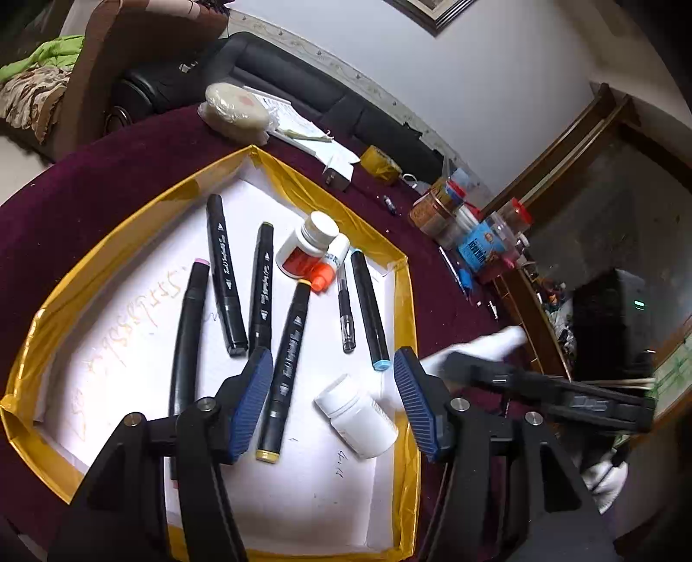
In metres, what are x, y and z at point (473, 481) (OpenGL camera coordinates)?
(0.034, -0.048, -0.045)

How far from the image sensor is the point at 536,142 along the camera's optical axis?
1.31m

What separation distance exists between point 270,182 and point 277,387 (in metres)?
0.21

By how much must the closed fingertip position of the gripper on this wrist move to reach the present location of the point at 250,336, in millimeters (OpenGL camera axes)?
(-52, 2, -32)

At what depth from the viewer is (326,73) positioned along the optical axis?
125.7 cm

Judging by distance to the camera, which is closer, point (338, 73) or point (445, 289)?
point (445, 289)

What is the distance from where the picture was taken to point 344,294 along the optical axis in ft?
0.82

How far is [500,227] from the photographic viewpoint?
0.53m

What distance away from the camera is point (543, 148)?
132.0 cm

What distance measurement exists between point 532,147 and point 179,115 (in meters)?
2.13

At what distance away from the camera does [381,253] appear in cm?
31.4

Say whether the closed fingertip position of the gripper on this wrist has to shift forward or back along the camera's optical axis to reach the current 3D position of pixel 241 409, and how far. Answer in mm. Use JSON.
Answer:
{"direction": "back", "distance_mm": 53}

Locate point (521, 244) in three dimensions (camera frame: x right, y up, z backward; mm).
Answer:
(499, 108, -572)

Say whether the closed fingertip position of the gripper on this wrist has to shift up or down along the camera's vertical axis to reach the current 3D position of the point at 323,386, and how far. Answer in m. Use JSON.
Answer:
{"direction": "down", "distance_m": 0.039}

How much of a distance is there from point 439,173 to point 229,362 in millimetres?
1708

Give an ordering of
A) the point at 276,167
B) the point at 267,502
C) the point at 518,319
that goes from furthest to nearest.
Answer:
the point at 518,319, the point at 276,167, the point at 267,502

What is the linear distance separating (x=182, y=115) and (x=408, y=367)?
0.39 metres

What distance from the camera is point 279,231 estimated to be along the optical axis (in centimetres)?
25.6

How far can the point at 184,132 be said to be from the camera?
0.25 metres

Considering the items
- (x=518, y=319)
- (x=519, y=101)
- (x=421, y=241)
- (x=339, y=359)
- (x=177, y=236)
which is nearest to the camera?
(x=177, y=236)

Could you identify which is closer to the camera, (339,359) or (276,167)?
(339,359)

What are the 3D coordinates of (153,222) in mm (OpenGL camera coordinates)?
(-119, 41, -145)

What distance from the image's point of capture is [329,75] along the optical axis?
119.8 cm

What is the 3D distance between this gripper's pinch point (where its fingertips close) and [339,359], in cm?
8.2

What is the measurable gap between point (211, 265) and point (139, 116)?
1149 mm

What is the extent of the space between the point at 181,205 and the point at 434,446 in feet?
0.70

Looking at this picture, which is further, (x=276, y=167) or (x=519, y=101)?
(x=519, y=101)
